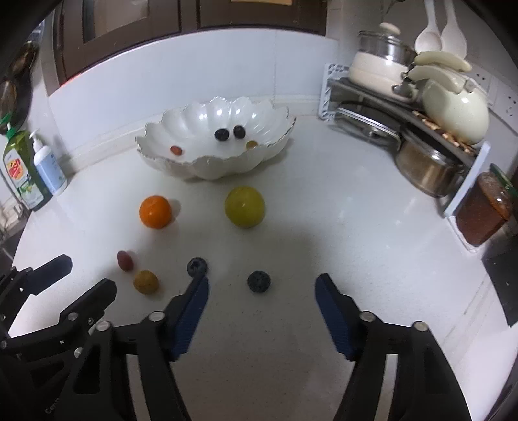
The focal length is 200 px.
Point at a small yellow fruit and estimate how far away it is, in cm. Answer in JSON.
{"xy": [146, 282], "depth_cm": 17.4}
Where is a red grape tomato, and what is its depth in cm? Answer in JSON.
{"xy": [125, 260], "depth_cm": 19.4}
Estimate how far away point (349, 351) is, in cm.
6.1
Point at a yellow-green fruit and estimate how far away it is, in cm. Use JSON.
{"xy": [245, 206], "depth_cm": 21.9}
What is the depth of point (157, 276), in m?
0.198
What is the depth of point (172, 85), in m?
0.344
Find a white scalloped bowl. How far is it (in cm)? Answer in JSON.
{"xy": [207, 168], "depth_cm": 24.3}
